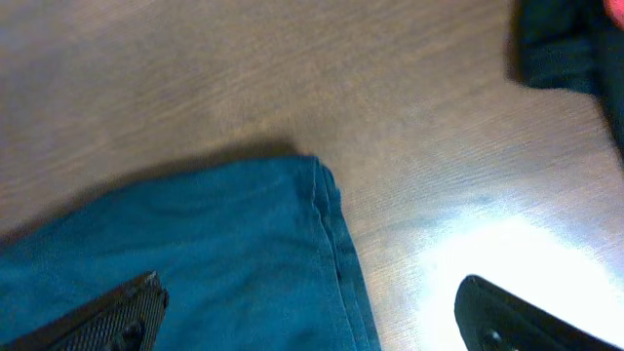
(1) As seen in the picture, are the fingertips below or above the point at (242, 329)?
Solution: In the picture, the fingertips are above the point at (242, 329).
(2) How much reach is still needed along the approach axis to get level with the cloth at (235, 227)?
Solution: I'd say 15.7 centimetres.
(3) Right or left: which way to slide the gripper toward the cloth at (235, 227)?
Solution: It's left for the cloth at (235, 227).
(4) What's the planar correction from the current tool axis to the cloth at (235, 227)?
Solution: Shift 6.5 centimetres left and 8.4 centimetres down.
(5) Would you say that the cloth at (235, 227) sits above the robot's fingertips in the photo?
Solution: Yes.
